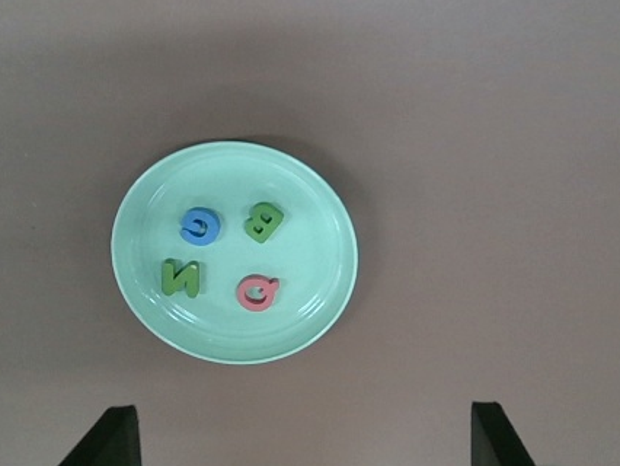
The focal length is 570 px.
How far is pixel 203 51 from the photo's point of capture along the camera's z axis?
42.4 centimetres

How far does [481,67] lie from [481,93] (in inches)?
0.79

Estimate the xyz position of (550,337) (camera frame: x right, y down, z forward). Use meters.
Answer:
(0.220, 0.095, 0.506)

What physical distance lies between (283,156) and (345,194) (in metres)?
0.064

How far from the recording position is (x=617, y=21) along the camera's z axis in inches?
15.77

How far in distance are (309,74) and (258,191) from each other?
10.2cm

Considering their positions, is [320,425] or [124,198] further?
[320,425]

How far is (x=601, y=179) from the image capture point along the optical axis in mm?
448

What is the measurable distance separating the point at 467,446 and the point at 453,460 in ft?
0.074

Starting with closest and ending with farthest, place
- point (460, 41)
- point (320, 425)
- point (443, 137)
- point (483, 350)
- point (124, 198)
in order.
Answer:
point (460, 41) < point (443, 137) < point (124, 198) < point (483, 350) < point (320, 425)

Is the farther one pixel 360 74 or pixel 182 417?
pixel 182 417

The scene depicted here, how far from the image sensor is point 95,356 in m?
0.533

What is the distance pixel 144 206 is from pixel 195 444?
255 mm

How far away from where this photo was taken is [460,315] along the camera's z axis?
0.501m

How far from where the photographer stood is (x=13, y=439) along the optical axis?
22.57 inches

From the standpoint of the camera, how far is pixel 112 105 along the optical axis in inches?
17.45

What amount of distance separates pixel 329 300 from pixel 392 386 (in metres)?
0.116

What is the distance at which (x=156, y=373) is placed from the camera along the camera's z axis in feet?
1.764

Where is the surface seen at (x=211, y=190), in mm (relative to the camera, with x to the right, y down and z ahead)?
(-79, -35, 461)

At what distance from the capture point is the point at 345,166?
45.4 centimetres

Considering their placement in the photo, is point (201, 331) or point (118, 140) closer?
point (118, 140)

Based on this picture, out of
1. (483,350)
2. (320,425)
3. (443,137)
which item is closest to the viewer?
(443,137)

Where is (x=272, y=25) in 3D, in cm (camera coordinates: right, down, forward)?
(-2.7, -15.5, 41.5)
